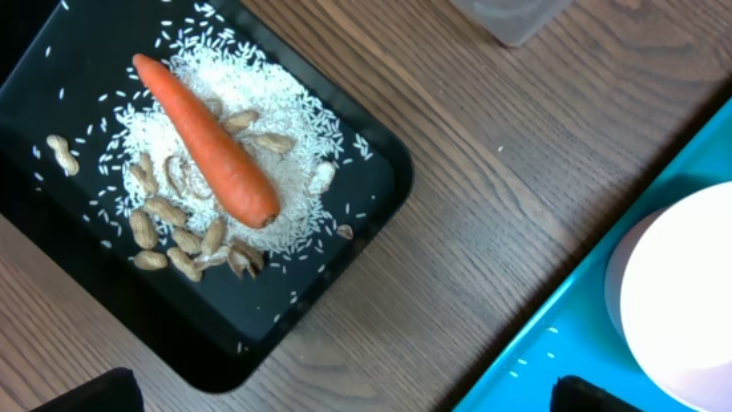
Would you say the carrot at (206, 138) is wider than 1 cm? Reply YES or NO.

YES

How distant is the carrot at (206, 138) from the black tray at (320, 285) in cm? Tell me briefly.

Roughly 11.1 cm in a straight line.

